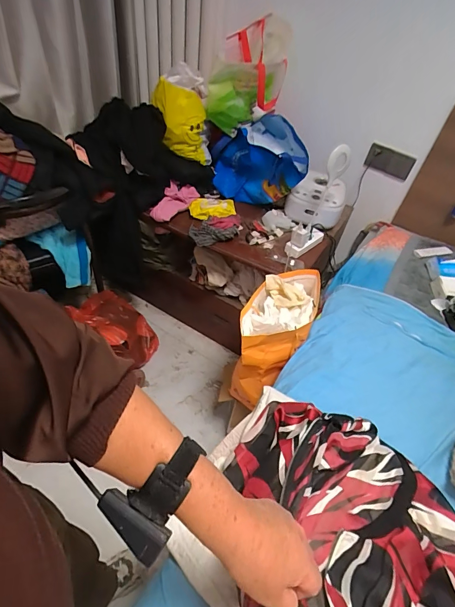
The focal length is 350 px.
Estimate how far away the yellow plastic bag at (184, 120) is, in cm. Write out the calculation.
Edges: (181, 62), (190, 160)
Physical size ≈ 33.6 cm
Apparent size = √((190 − 181)² + (160 − 62)²) = 98 px
Distance from the camera = focal length × physical size ÷ apparent size = 350 × 33.6 ÷ 98 = 120.0 cm
